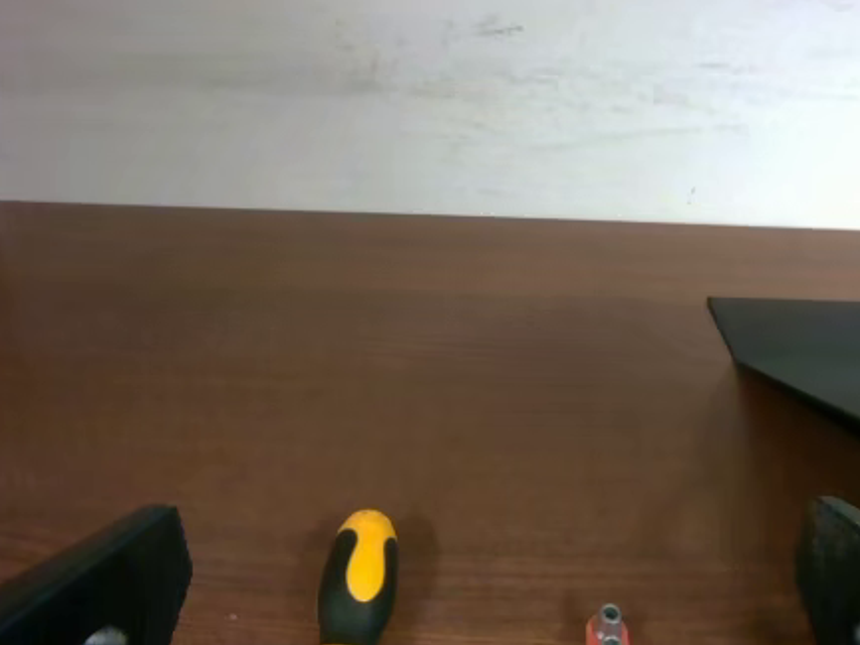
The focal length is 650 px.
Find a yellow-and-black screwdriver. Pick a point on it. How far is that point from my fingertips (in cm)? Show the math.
Where the fingertips would meet: pixel (490, 535), depth ≈ 9.5 cm
Yellow-and-black screwdriver: pixel (360, 574), depth ≈ 24.8 cm
Ahead = object depth − fingertip depth = 24.8 − 9.5 = 15.3 cm
Right of the fingertips ≈ -5.2 cm
Down from the fingertips ≈ 7.0 cm
Straight-line distance = √(ahead² + right² + down²) = √(15.3² + (-5.2)² + 7.0²) = 17.6 cm
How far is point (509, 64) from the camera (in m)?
0.558
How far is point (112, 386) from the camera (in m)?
0.395
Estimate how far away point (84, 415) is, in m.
0.372
